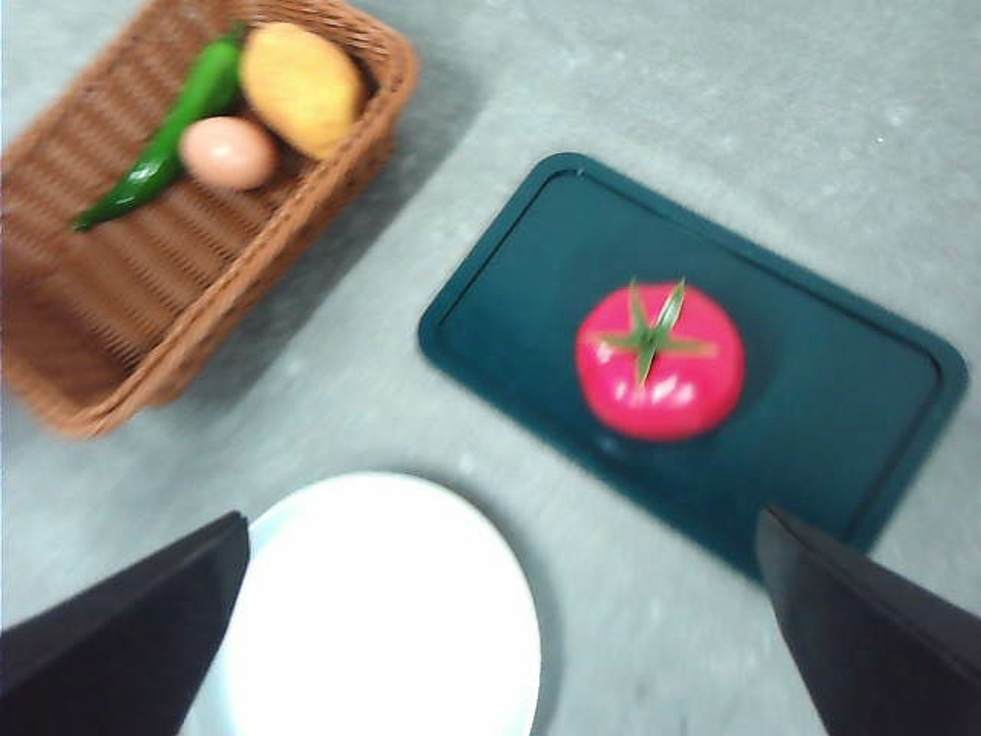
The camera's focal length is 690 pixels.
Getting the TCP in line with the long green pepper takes 8.1 in left and 2.1 in up.
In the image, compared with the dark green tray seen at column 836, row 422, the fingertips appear lower.
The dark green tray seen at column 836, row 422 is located 11.5 in from the end effector's fingertips.
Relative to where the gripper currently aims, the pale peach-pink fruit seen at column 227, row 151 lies 6.4 in left and 1.7 in up.
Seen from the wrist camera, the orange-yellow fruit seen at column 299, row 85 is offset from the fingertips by 4.5 in left.
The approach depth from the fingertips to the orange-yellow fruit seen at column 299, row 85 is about 12.5 in.
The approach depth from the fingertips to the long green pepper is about 13.8 in.
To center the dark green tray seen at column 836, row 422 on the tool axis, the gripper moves 6.8 in right and 3.4 in down.
